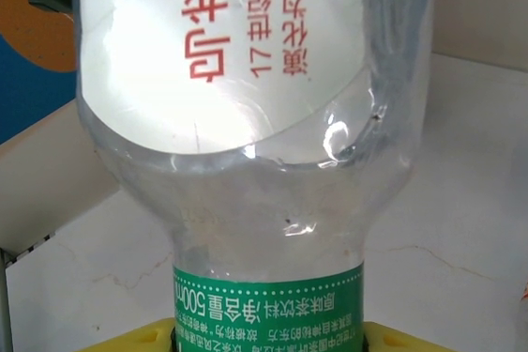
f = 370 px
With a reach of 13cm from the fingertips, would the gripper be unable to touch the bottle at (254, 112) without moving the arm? No
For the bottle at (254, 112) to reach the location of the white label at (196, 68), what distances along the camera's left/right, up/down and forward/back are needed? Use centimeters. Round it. Left: 1cm, up: 1cm, forward: 0cm
